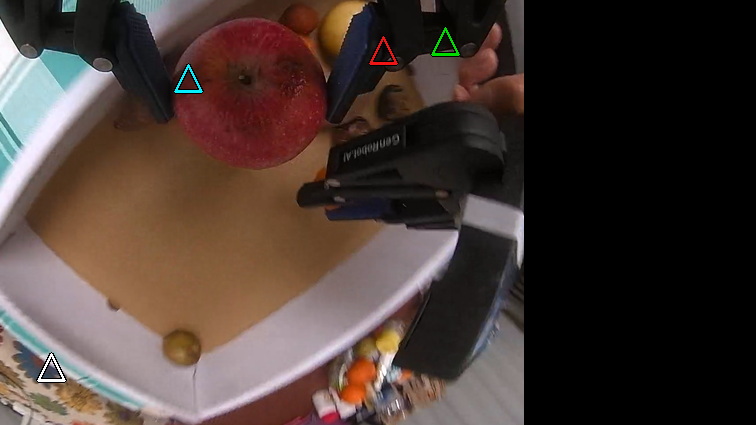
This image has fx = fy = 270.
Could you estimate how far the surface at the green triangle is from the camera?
Roughly 5.9 centimeters
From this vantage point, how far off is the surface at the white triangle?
Roughly 45.7 centimeters
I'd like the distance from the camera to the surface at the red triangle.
Roughly 6.7 centimeters
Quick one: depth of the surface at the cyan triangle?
Roughly 8.9 centimeters
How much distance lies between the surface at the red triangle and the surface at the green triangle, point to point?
Roughly 2.3 centimeters
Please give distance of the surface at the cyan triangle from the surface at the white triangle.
Roughly 77.9 centimeters
